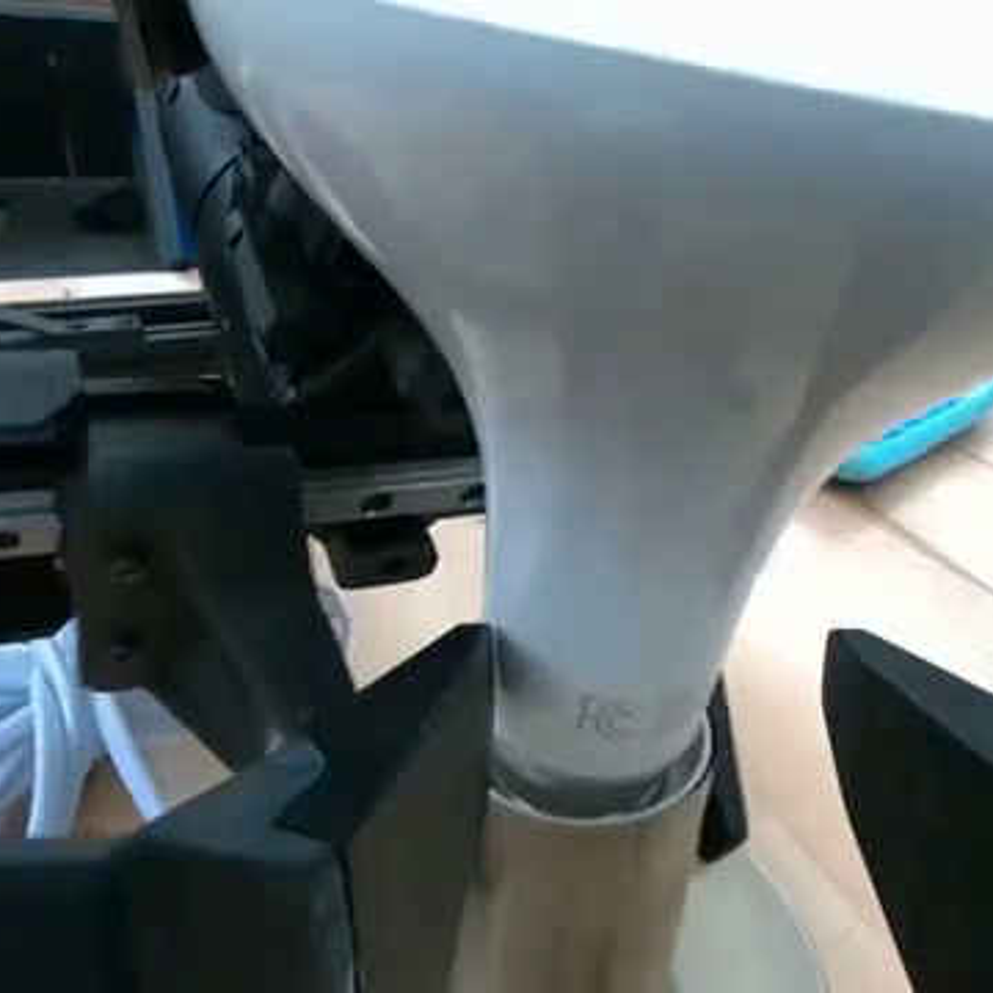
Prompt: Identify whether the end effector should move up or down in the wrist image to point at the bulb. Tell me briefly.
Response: Up from the camera's view.

